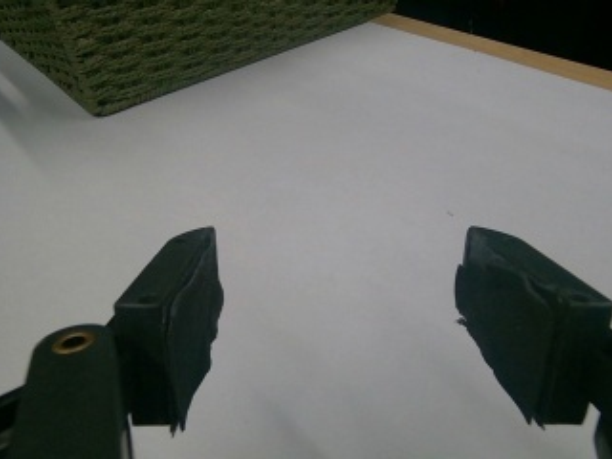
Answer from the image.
If I'm looking through this camera, how far away is the spot at (301,178)? (in millimeters)
261mm
The spot at (10,92) — depth? (in millimeters)
361mm
Camera-to-basket near (176,39) range? (in millimeters)
335mm
Who's farther from the camera here, the spot at (546,247) or the spot at (509,295)?
the spot at (546,247)
How far does the basket near (176,39) sit from the spot at (301,178)? (in millimeters)
176mm
Work out how far the spot at (591,347) is from the camera's viewpoint. (in millimeters)
70mm
Checking: how far is the spot at (502,71) from my camera right now? (in millimeters)
373mm
